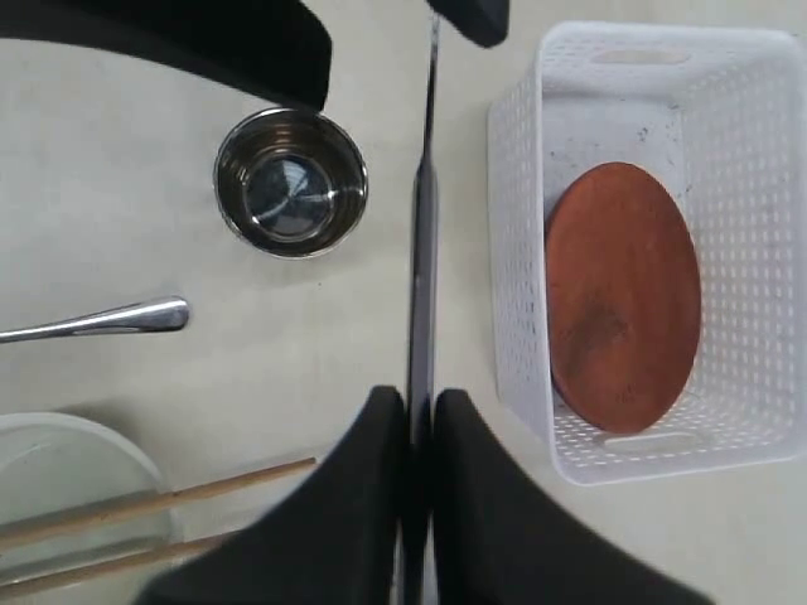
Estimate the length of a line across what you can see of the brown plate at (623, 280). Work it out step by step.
Physical size ≈ 14.7 cm
Edges: (619, 162), (629, 432)
Size in pixels = √((629 - 619)² + (432 - 162)²) = 270 px
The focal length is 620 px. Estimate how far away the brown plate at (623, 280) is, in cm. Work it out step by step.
Distance from the camera = focal length · physical size / size in pixels = 620 · 14.7 / 270 = 33.8 cm
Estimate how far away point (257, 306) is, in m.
0.345
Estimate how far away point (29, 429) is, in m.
0.297
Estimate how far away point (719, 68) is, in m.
0.335
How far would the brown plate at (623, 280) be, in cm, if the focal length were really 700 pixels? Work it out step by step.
Distance from the camera = focal length · physical size / size in pixels = 700 · 14.7 / 270 = 38.1 cm
